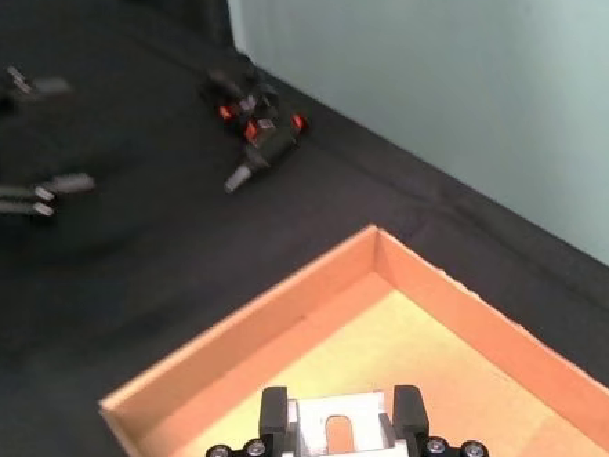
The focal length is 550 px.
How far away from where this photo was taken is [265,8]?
96.0cm

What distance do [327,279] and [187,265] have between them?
0.353 ft

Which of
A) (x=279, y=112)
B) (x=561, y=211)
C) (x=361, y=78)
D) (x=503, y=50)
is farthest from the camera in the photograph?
(x=361, y=78)

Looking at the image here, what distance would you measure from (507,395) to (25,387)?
0.942 ft

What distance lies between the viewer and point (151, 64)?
60.8 centimetres

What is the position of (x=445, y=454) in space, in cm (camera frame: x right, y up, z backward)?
(3.5, -5.6, -13.6)

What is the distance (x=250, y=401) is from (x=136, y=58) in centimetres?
45.3

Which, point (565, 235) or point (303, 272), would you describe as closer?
point (303, 272)

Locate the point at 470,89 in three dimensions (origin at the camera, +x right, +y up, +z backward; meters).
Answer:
(0.220, 0.186, -0.719)

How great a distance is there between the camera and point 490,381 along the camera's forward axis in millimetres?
329

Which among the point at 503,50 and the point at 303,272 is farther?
the point at 503,50

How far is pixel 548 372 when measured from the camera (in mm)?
306

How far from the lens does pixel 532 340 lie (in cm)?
30.7

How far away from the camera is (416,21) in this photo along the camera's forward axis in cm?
73.1

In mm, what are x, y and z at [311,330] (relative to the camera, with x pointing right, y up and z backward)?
(4, -66, -354)

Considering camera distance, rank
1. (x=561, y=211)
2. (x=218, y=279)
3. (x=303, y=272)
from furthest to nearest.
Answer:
(x=561, y=211) > (x=218, y=279) > (x=303, y=272)

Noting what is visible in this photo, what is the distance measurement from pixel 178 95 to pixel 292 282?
307 mm

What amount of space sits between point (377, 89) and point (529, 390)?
0.614 meters

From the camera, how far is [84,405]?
0.316 metres

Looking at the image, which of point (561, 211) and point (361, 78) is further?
point (361, 78)

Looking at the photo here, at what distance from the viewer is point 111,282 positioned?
1.256 feet

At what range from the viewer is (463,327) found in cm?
34.5

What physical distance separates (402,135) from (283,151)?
1.409 ft
